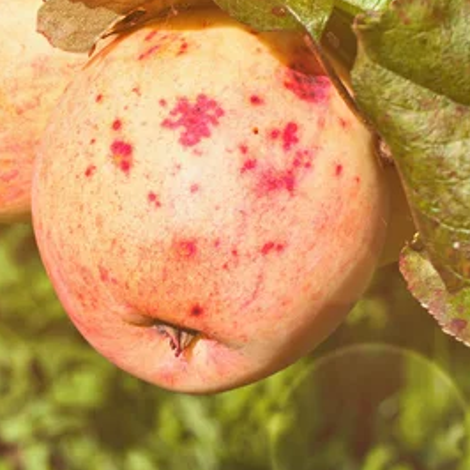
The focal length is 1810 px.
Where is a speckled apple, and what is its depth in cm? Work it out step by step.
Pixel: (207, 204)
Endpoints: (193, 13), (221, 387)
Apparent size = √((221 − 193)² + (387 − 13)²) = 375 px
True size ≈ 7.1 cm
Depth = focal length × true size / apparent size = 1810 × 7.1 / 375 = 34.3 cm
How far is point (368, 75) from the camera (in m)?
0.30
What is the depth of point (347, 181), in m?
0.34
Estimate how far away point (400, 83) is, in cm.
29.8
